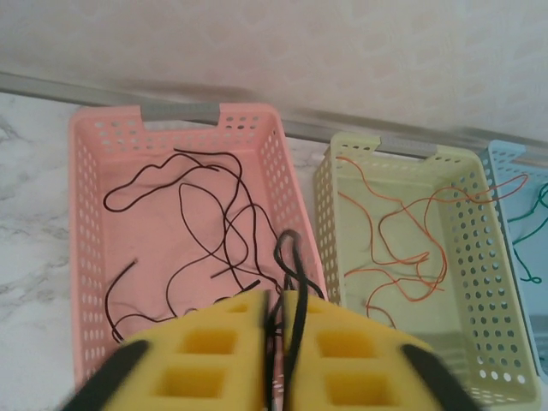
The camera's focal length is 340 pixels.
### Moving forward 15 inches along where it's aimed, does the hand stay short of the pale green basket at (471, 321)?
Nope.

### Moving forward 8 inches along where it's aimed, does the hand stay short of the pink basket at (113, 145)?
Yep.

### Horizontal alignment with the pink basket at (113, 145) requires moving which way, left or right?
Left.

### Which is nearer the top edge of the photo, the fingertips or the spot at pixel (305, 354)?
The fingertips.

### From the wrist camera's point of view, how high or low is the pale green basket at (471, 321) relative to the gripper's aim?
Down by 10.1 inches.

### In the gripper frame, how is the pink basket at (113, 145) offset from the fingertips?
Left by 7.0 inches, down by 1.8 inches, forward by 10.7 inches.

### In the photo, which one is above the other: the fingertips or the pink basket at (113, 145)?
The pink basket at (113, 145).

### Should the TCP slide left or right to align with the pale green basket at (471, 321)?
Right.

